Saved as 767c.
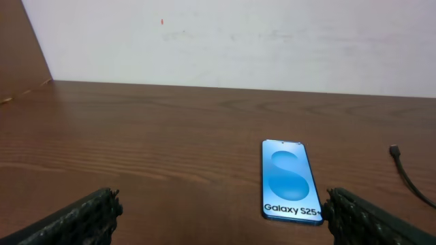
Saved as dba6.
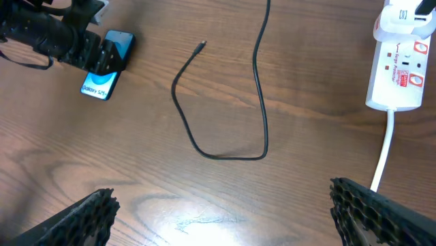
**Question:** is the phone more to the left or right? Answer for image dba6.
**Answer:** Left.

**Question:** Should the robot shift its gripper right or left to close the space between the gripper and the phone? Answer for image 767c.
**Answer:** Right.

